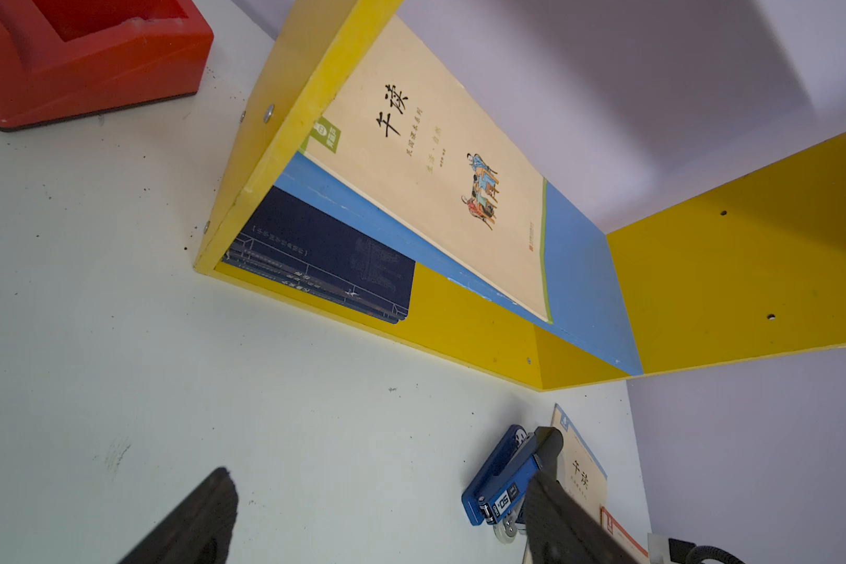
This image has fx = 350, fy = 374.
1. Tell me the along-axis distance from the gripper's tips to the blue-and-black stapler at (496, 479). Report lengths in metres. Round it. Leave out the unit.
0.20
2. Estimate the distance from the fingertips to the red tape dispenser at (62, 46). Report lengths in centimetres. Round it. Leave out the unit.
31
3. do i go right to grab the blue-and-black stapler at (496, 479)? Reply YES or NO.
YES
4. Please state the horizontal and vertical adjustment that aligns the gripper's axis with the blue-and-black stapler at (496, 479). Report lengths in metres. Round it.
right 0.13, then down 0.27
